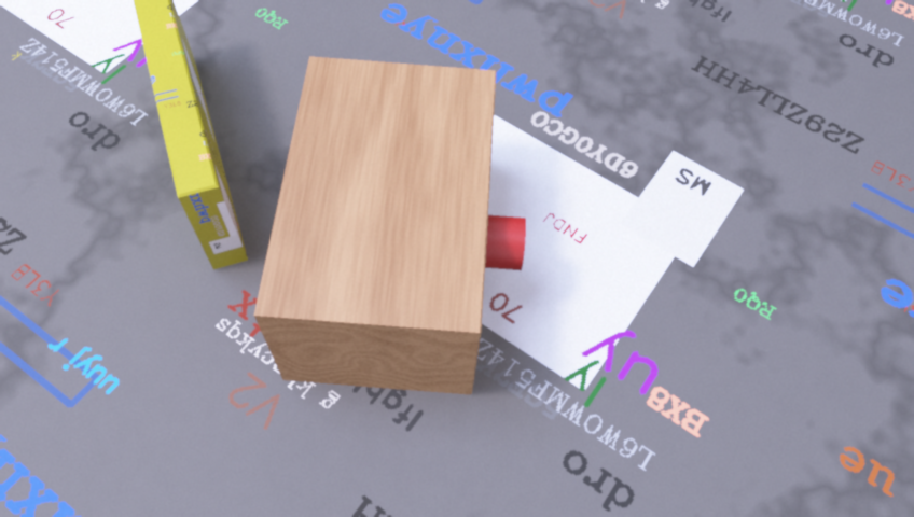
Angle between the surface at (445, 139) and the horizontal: 0°
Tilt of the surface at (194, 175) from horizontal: 0°
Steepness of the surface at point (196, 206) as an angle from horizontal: 90°
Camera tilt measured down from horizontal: 61°
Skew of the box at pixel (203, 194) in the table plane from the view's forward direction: 23°
